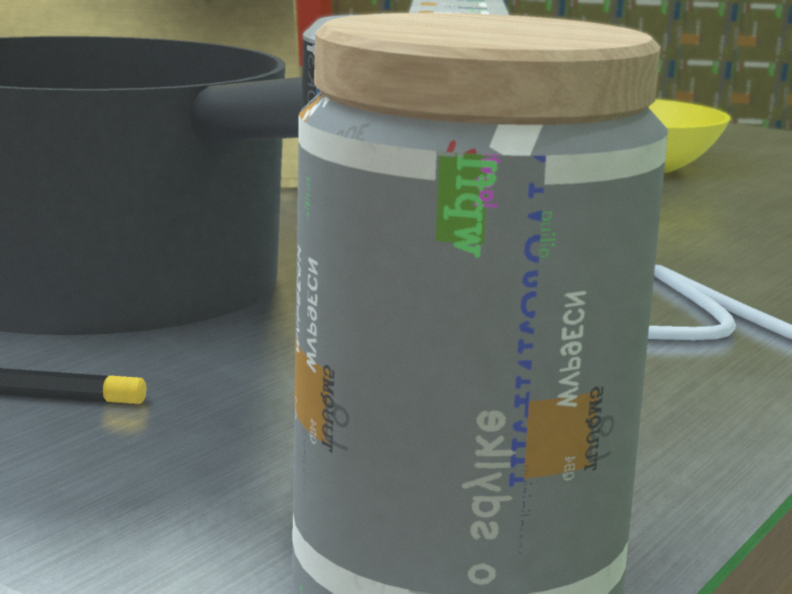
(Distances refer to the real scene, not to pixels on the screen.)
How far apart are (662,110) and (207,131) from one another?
480mm

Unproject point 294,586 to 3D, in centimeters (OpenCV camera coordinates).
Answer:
(-2.5, 7.0, 32.9)

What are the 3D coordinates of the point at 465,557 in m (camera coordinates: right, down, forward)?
(0.015, 0.056, 0.292)

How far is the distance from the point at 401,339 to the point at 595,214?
4.7 cm

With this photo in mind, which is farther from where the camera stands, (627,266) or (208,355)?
(208,355)

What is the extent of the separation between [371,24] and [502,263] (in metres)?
0.067

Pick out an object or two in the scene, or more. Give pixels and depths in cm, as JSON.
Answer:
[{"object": "pot", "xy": [138, 181], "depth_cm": 51.0}]

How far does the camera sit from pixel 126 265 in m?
0.519

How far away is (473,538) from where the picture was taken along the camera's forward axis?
0.954 ft

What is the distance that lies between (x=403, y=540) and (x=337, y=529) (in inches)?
0.69

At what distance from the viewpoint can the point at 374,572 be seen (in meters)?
0.299

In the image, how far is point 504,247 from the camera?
0.271m

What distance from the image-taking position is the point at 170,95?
506 millimetres

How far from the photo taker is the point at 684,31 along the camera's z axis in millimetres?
4089

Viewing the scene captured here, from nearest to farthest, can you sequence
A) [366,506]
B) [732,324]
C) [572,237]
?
[572,237] < [366,506] < [732,324]

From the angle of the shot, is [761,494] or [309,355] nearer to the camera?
[309,355]

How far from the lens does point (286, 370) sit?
0.493 meters

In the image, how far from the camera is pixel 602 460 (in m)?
0.298
